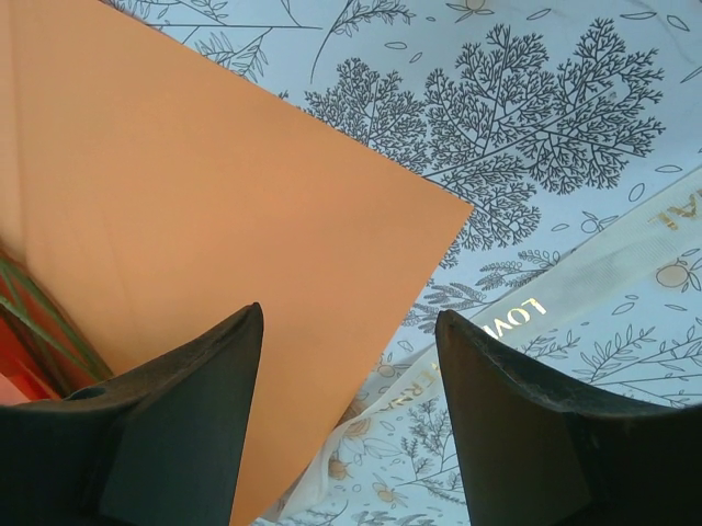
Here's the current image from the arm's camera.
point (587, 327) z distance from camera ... 19.0 cm
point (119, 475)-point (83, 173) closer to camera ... Point (119, 475)
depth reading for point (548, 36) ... 15.2 cm
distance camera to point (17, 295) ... 33.9 cm
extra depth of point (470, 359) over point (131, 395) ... 3.5 cm
